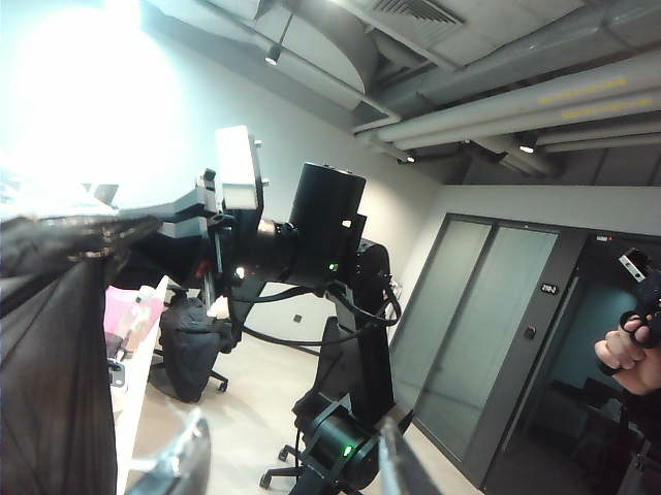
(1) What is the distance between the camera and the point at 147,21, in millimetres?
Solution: 4244
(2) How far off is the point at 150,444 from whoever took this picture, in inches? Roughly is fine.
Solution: 91
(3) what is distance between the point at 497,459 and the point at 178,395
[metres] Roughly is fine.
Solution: 2.47
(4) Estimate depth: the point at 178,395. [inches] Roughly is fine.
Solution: 116
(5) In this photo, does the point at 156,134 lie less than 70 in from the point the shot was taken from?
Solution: no
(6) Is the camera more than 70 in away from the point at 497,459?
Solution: yes
